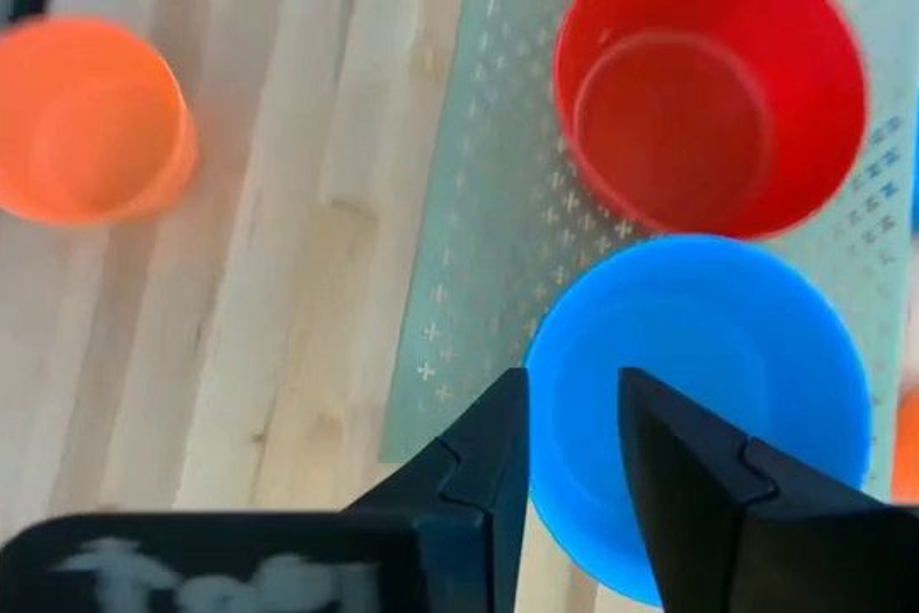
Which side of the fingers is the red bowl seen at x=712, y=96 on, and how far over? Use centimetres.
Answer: 6.7 cm to the right
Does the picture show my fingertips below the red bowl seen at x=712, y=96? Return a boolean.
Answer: True
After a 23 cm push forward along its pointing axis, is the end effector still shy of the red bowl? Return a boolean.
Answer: False
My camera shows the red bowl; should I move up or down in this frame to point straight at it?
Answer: Up
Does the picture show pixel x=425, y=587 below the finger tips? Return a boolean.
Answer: True
